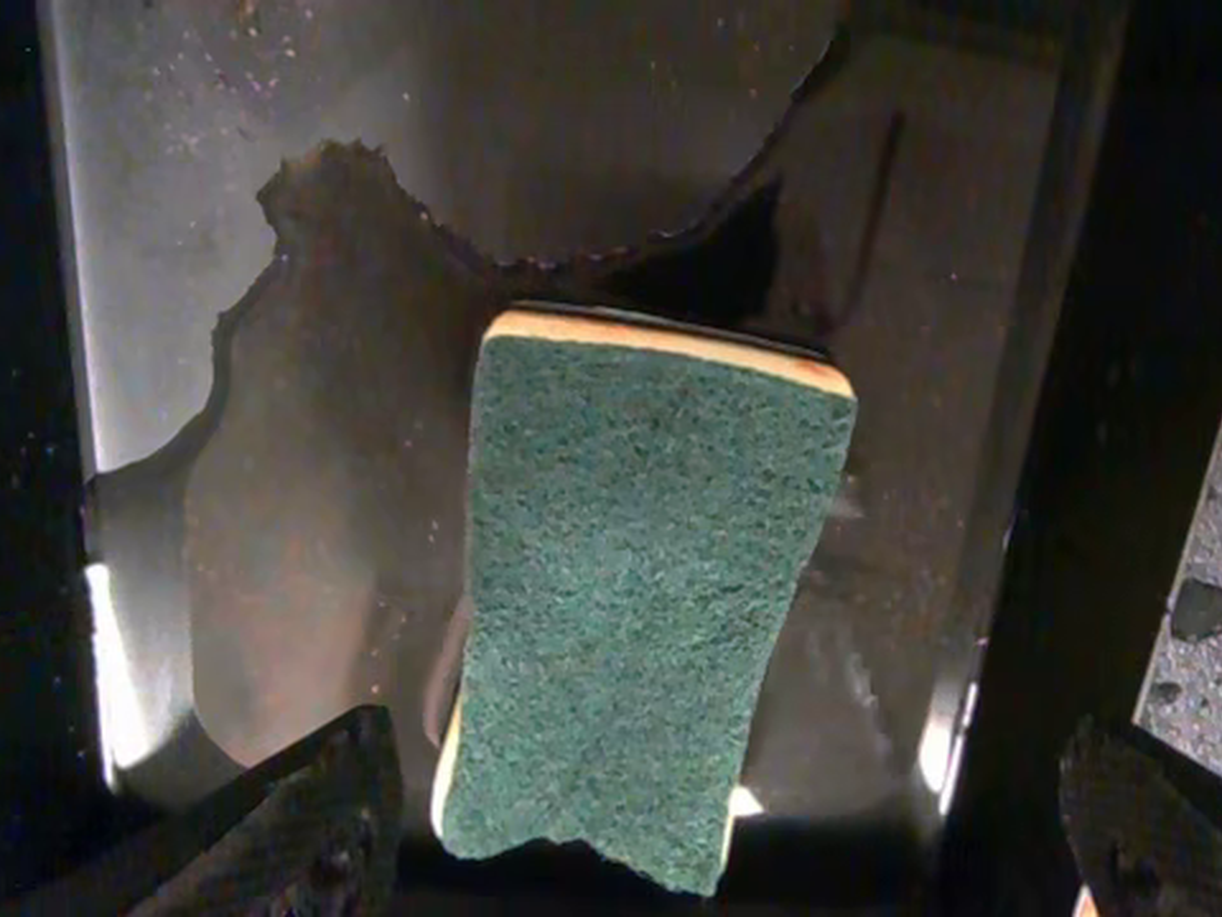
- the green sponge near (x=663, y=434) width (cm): 4.9
